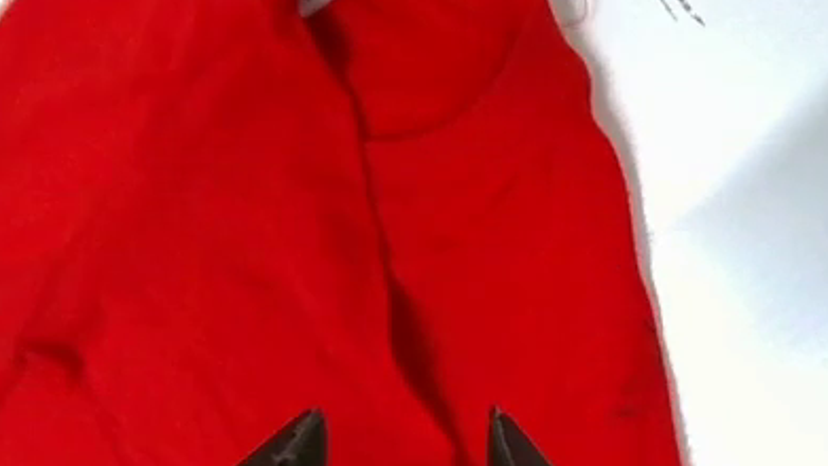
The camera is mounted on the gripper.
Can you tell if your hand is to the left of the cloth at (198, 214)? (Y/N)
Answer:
N
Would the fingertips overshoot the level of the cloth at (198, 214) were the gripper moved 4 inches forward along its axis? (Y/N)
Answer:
N
